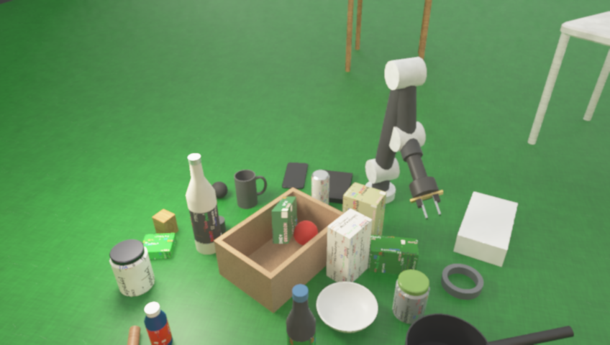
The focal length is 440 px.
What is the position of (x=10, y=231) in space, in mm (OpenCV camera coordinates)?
(-891, 179, 1333)

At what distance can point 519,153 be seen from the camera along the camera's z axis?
1682 millimetres

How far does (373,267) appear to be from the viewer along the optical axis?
1175 millimetres

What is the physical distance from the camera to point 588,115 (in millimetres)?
1891

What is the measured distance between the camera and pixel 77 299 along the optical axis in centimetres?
111.5

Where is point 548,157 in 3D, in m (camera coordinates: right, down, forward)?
(0.914, -0.055, 1.654)

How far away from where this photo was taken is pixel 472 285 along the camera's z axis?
1140mm

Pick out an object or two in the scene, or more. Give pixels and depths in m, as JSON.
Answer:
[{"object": "box", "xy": [160, 245], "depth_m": 1.236}, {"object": "bottle", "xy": [301, 319], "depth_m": 0.854}]

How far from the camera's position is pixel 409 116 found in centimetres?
121.0

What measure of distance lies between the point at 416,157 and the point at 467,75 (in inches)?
52.50

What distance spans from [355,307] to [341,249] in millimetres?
147

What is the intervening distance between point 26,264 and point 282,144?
943mm

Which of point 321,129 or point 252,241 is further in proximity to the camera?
point 321,129

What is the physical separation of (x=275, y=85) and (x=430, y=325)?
5.158 ft

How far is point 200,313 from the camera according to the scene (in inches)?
42.31

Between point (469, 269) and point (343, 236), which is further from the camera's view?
point (469, 269)

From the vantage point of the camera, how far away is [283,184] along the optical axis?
1513 millimetres

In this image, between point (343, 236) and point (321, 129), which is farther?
point (321, 129)
